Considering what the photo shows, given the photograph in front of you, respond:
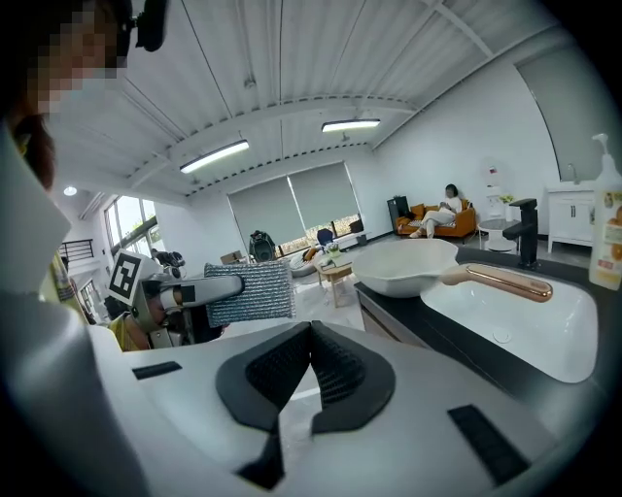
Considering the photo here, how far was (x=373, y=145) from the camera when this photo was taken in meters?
3.696

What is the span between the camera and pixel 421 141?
2346 millimetres

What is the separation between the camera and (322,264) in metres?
1.774

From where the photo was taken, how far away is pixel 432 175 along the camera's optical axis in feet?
8.120

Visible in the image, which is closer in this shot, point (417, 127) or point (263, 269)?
point (263, 269)

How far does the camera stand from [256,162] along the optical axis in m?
3.174

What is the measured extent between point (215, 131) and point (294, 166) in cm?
235.6

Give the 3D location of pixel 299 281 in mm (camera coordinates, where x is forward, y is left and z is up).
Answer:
(2973, 266, -655)

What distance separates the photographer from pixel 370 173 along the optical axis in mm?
3997

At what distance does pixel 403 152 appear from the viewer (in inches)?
116.01

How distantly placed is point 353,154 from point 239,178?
330.8 cm

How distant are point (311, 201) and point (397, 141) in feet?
9.277

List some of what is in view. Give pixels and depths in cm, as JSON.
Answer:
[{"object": "pan", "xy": [404, 268], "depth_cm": 47.5}, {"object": "scrubber", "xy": [250, 293], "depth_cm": 18.7}]

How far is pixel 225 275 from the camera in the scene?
18.5 cm

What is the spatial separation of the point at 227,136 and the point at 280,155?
1608mm

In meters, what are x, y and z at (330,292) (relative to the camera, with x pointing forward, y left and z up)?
(2.097, -0.267, -0.639)

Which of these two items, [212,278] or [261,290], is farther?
[261,290]
